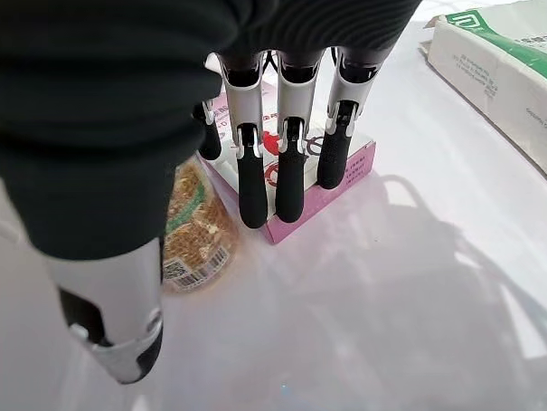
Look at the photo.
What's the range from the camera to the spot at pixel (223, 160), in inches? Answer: The depth is 5.2 inches.
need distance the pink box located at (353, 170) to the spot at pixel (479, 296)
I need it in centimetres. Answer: Somewhere around 6.9 centimetres.
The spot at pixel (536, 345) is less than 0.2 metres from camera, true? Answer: Yes
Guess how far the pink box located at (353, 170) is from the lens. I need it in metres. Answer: Around 0.131 metres.
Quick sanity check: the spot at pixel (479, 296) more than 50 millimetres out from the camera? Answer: Yes
